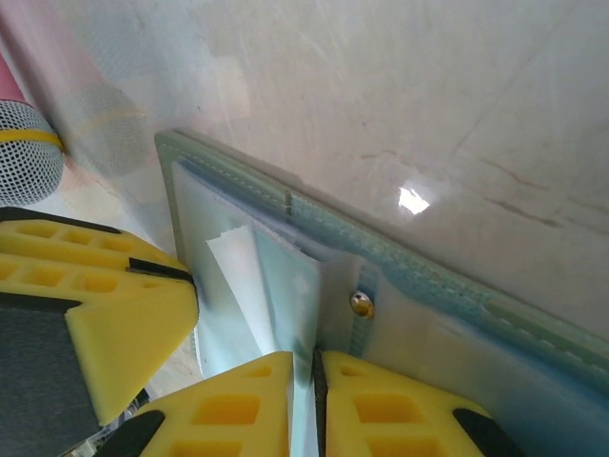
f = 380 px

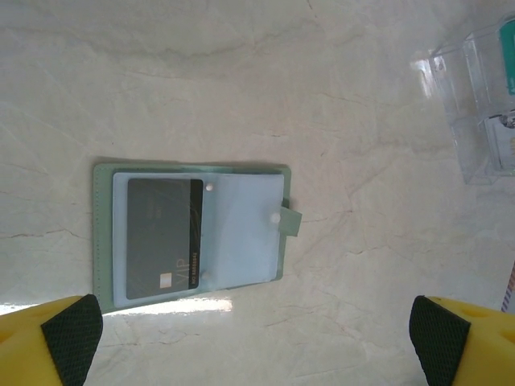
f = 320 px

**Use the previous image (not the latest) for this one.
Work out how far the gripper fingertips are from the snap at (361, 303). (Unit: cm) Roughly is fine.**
3 centimetres

